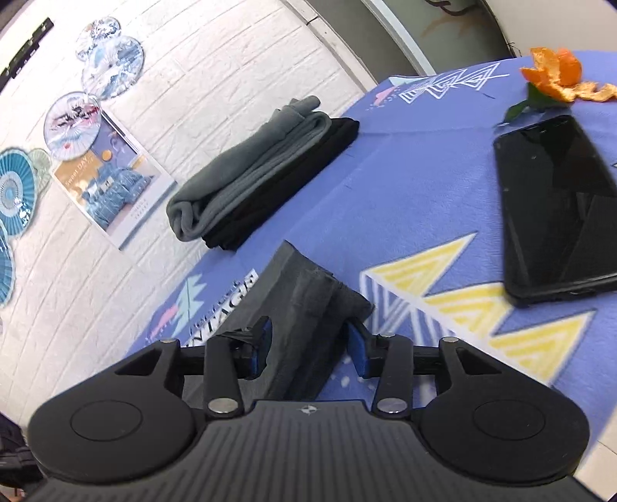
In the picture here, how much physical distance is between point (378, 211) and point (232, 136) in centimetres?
45.9

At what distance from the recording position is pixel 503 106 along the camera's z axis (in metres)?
0.199

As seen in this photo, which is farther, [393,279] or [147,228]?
[147,228]

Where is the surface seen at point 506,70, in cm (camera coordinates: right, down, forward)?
(24.1, -22.0, 23.4)

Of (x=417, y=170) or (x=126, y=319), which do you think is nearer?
(x=417, y=170)

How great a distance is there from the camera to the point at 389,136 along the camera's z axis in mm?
334

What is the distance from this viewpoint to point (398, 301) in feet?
0.492

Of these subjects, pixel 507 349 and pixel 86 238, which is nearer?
pixel 507 349

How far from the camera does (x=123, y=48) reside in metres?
0.424

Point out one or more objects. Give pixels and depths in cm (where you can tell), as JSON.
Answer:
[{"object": "white brick wall", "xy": [201, 89], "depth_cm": 52.3}, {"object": "black phone", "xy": [559, 209]}]

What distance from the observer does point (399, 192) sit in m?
0.235

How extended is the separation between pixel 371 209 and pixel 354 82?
0.539 metres

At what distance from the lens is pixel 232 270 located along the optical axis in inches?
15.48

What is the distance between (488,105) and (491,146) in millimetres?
87

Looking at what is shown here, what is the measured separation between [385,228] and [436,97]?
0.798 feet

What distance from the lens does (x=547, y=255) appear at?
0.296ft

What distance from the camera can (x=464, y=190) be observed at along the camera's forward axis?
172 millimetres

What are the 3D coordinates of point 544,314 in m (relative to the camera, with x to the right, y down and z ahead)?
(0.094, 0.025, 0.083)
